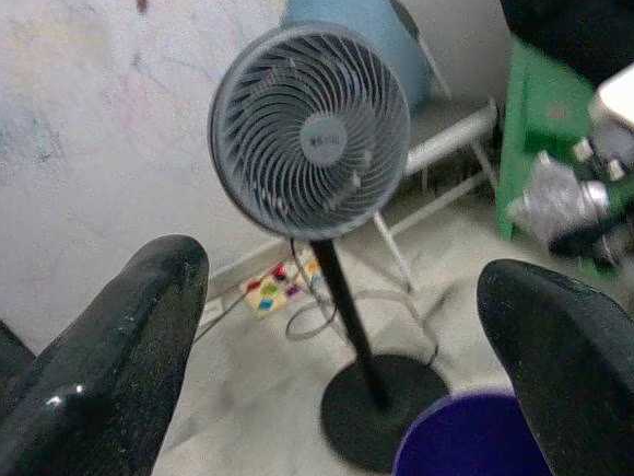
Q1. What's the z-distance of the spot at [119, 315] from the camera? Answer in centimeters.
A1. 6.5 centimeters.

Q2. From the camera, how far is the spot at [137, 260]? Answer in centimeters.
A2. 8.0 centimeters.

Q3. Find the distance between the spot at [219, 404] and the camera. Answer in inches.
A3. 42.0 inches.

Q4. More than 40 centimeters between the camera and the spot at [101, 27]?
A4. Yes.

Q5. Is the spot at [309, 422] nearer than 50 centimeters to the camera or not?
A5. No.

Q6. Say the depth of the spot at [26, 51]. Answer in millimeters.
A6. 990 millimeters.

